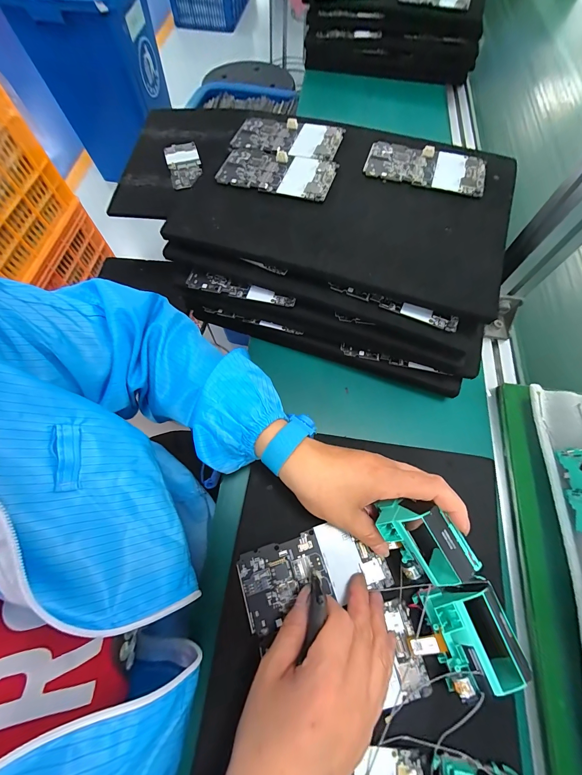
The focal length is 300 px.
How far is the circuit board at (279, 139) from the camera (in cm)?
37.1
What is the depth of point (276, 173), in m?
0.342
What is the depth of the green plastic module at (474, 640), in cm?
24.0
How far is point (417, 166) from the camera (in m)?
0.341
